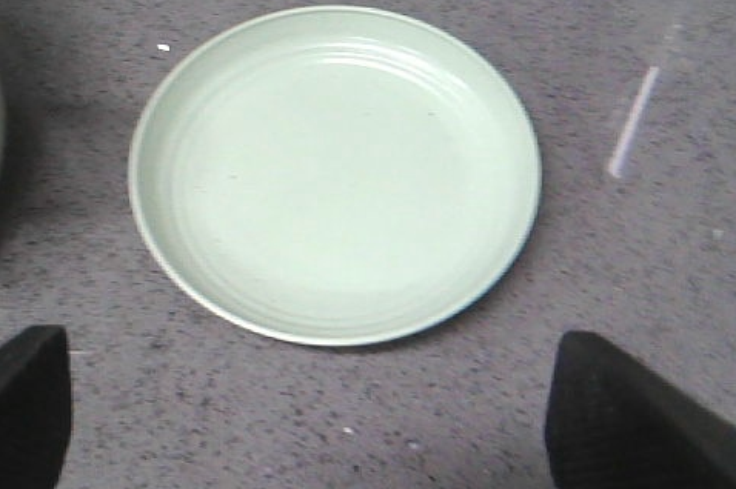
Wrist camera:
The estimated width of the pale green plate near (336, 163) is 19.3 cm.
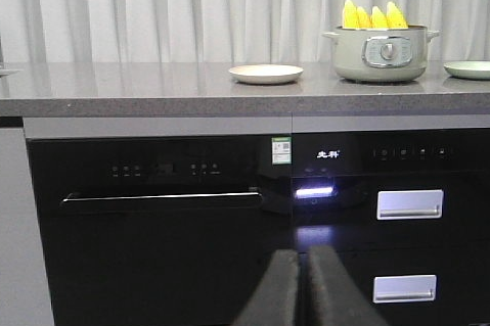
The estimated width of the pot near (367, 54) is 12.3 cm.
